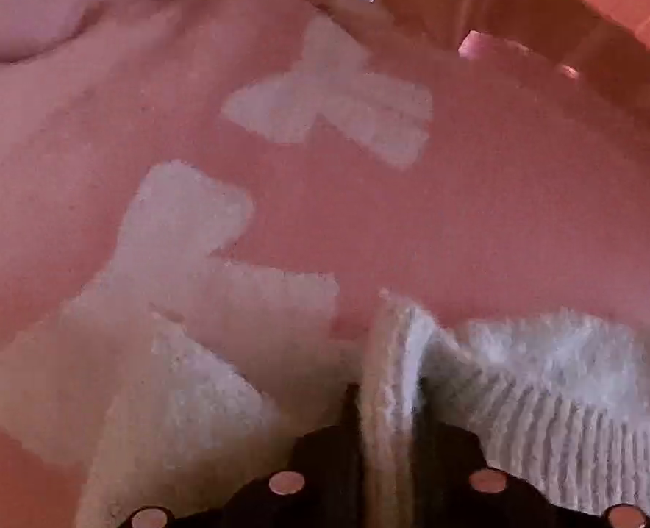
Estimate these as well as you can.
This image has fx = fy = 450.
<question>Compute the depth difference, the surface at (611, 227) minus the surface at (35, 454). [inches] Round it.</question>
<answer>4 in</answer>
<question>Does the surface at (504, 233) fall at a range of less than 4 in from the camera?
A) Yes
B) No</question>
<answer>B)</answer>
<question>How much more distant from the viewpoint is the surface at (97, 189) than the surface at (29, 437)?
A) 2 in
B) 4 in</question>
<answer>A)</answer>
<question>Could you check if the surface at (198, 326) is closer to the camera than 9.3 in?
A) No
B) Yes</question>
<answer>B)</answer>
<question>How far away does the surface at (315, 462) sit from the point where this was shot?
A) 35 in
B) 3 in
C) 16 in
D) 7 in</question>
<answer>B)</answer>
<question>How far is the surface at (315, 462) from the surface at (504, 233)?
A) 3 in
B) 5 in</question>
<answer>B)</answer>
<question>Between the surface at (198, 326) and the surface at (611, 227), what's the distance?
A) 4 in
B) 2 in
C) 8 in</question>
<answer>C)</answer>
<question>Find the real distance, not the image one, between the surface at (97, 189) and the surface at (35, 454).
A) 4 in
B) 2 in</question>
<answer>A)</answer>
